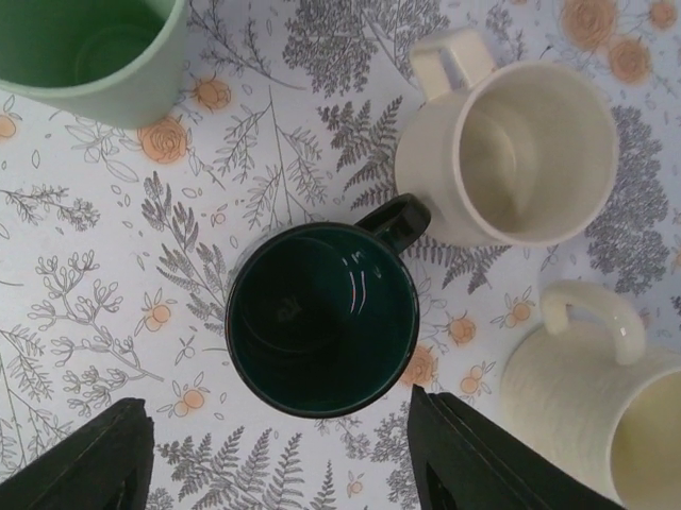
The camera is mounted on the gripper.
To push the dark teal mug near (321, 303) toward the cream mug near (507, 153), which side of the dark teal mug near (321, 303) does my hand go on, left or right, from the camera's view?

Left.

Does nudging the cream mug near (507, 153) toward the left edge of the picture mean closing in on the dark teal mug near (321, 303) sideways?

Yes.

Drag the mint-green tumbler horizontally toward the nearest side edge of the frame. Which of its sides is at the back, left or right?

Right.

